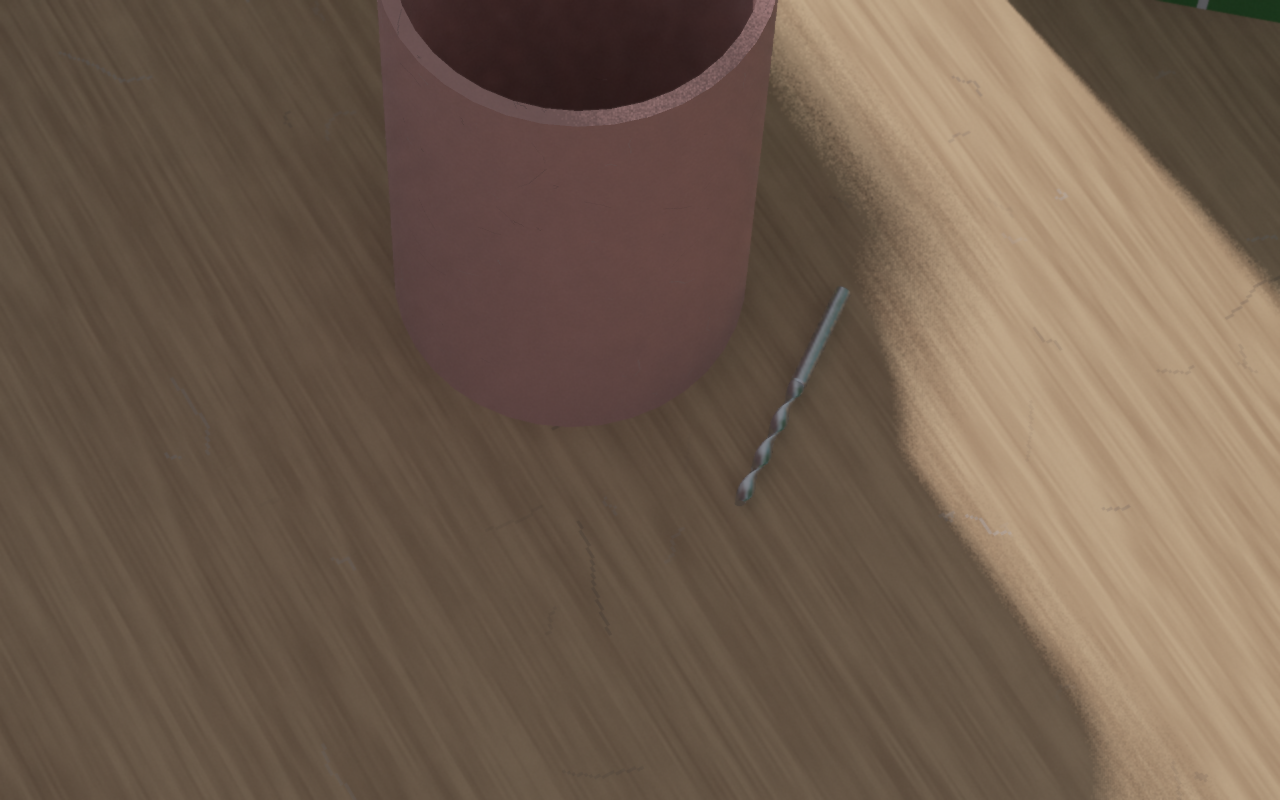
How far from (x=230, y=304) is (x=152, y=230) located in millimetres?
23

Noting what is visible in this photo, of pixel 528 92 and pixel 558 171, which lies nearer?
pixel 558 171

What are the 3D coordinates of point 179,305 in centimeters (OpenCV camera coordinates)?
(-8.7, -1.8, 66.0)

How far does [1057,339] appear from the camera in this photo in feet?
2.172

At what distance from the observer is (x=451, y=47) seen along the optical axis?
63.6 centimetres

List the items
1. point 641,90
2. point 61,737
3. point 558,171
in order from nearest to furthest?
point 558,171 < point 61,737 < point 641,90

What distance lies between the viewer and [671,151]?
0.573m

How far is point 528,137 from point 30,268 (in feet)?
0.459

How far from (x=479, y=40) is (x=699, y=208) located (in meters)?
0.069

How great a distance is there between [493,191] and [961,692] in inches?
5.04

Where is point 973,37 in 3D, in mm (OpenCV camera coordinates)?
(66, -72, 694)

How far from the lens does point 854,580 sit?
25.07 inches

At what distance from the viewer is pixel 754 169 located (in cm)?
61.3

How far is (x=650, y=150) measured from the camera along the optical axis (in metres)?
0.570

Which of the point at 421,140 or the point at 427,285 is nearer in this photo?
the point at 421,140

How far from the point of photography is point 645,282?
0.608 metres

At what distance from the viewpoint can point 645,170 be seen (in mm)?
575

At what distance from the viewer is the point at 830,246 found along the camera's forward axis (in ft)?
2.199

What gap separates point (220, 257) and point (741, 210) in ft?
0.359

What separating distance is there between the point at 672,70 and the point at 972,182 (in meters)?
0.068

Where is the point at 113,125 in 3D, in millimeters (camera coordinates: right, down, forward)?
(-102, -53, 678)

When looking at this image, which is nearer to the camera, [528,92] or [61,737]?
[61,737]

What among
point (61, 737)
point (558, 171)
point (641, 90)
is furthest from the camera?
point (641, 90)
